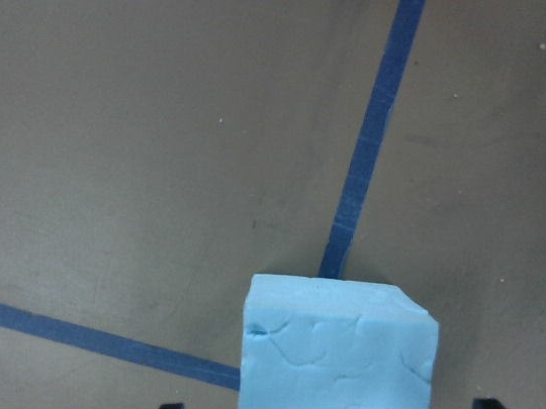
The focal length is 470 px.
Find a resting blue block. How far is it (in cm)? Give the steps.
Location: (340, 352)
Opposite edges: (241, 378), (429, 392)
Size in the image = √((429 − 241)² + (392 − 378)²) = 189 px
Physical size ≈ 5.7 cm
Depth = focal length × physical size / size in the image = 470 × 5.7 / 189 = 14.2 cm
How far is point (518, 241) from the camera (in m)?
0.197
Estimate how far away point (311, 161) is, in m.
0.193
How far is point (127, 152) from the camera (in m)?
0.192
